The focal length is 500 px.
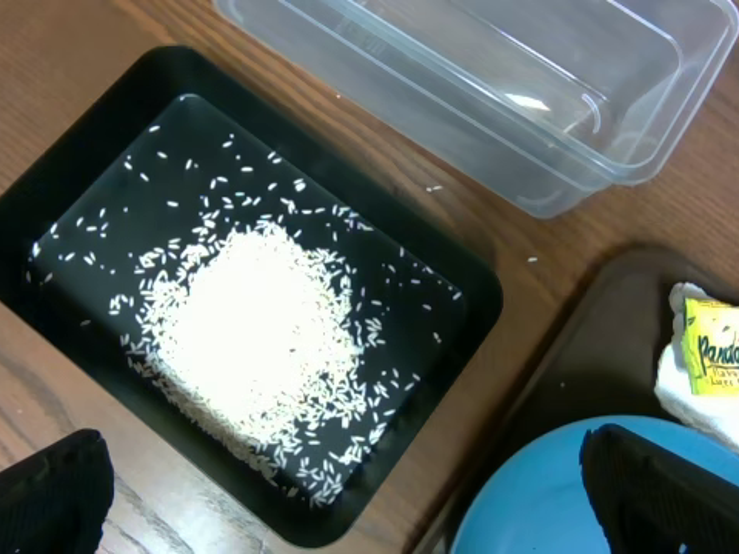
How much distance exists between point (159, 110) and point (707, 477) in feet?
1.163

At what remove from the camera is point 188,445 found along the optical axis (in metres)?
0.285

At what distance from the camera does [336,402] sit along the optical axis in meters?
0.308

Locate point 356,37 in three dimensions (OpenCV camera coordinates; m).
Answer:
(-0.008, -0.138, 0.287)

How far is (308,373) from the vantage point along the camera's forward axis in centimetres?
31.0

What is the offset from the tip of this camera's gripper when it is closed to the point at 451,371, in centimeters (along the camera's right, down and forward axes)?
(5.6, 2.4, 21.6)

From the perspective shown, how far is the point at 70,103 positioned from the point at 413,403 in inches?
12.16

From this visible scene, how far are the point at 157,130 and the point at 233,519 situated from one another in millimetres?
256

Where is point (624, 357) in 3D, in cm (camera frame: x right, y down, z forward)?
(16.5, 5.3, 33.1)

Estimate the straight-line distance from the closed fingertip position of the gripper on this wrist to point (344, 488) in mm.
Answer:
223

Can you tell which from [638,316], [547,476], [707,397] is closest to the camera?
[547,476]

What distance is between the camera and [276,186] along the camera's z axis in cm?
33.4

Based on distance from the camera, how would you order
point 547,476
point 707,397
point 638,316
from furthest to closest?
point 638,316, point 707,397, point 547,476

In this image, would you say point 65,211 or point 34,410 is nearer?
point 34,410

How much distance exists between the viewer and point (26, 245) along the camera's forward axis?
304mm

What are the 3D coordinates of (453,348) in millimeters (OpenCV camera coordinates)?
(53, 46, 322)

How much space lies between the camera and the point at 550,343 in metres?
0.331

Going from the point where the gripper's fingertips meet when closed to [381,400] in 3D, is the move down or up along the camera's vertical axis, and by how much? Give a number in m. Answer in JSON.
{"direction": "down", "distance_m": 0.043}

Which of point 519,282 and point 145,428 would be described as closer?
point 145,428

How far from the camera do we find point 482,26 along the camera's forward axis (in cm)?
38.2

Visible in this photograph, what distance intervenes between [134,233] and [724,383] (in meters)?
0.373

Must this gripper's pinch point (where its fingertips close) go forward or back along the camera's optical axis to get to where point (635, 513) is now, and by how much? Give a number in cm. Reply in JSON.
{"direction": "back", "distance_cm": 1.8}

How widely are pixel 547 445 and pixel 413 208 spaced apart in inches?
6.58

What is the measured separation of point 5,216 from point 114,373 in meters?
0.113

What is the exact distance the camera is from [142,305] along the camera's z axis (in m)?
0.309

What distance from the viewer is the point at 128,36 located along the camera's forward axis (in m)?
0.351
